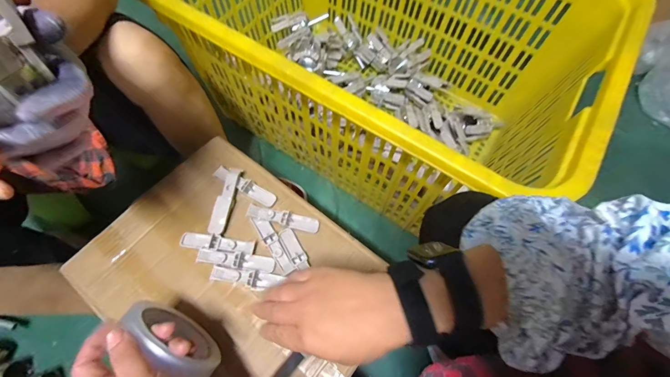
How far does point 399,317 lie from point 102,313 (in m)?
0.370

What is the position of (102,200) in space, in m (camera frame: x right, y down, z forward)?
(-0.550, 0.027, 0.733)

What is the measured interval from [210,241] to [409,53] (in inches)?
28.93

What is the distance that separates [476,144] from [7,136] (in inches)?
36.75

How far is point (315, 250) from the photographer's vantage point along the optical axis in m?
0.415

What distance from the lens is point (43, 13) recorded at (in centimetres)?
22.2

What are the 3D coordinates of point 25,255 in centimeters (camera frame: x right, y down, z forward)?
(-42.5, 9.1, 42.5)

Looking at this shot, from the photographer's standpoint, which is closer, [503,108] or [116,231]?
[116,231]

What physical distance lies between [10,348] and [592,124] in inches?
43.14

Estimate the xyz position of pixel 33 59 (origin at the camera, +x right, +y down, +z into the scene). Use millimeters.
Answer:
(-224, -96, 231)

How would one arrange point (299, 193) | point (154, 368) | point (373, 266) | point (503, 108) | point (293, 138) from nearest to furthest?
point (154, 368)
point (373, 266)
point (293, 138)
point (299, 193)
point (503, 108)

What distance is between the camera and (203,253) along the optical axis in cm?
40.6

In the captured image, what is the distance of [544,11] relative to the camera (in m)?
0.688

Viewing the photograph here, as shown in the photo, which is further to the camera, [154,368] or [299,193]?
[299,193]

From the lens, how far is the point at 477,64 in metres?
0.863

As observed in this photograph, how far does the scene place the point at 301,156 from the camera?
2.531 feet

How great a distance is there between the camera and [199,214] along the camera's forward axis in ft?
1.447

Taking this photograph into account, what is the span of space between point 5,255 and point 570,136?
79.3cm

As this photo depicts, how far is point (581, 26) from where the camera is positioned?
26.13 inches

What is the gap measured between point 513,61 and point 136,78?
0.841 m

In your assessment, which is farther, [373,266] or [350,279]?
[373,266]

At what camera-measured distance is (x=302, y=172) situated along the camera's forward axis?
0.824 m

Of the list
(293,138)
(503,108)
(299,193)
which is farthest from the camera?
(503,108)
